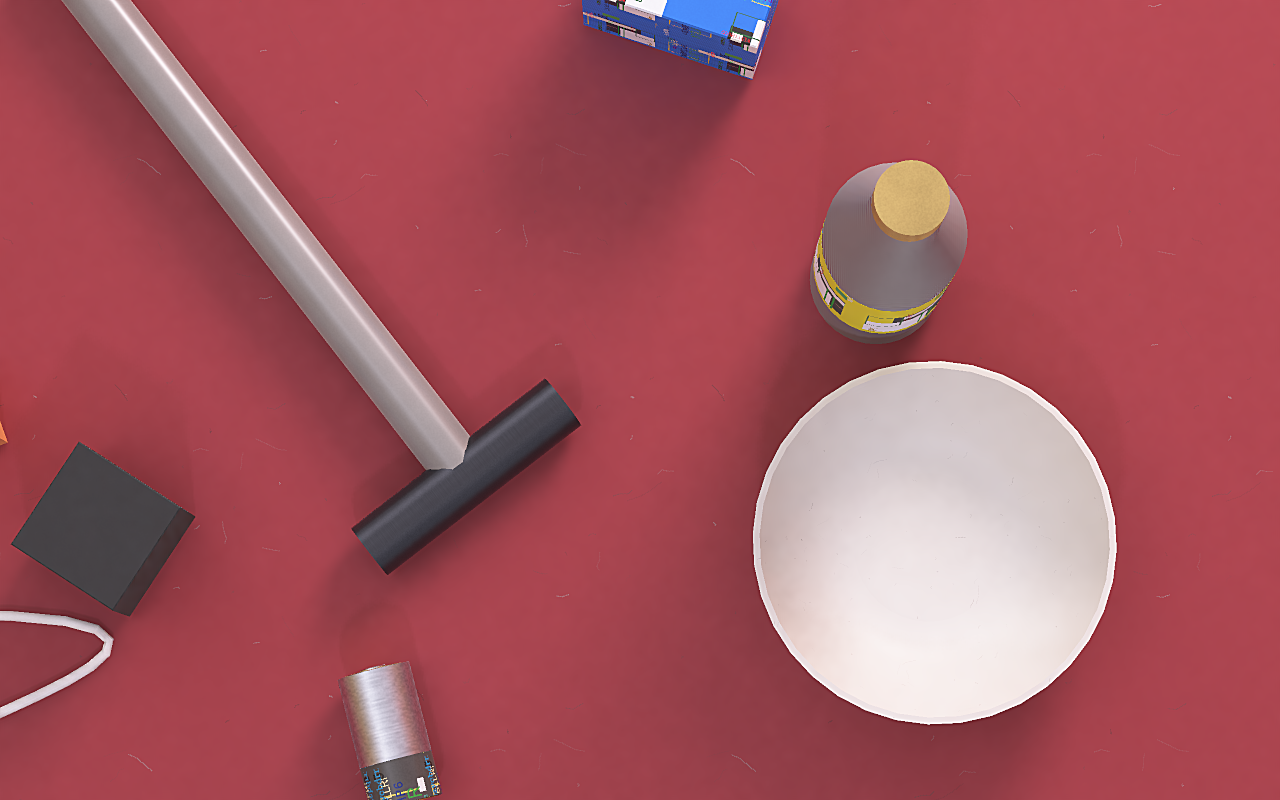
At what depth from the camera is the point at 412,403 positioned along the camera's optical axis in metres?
1.651

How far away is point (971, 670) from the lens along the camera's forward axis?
5.408 ft

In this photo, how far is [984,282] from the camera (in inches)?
66.22

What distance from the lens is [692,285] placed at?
1682 mm

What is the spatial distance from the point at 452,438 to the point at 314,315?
0.084 m

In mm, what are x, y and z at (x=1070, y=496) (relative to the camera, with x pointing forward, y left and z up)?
(1649, -192, -43)

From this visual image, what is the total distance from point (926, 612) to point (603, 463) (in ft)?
0.527

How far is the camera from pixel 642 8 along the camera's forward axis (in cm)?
162.1

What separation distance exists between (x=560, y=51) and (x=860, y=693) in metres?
0.325

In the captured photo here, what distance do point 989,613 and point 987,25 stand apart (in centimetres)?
27.0

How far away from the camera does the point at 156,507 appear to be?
1.618 meters

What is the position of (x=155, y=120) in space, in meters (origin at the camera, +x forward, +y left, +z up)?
(1.676, 0.220, 0.127)

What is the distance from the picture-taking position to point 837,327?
1.668m

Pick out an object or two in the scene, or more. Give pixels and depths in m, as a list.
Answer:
- cube [103, 530]: 1.617 m
- bowl [934, 542]: 1.666 m

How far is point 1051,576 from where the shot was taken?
1655 mm
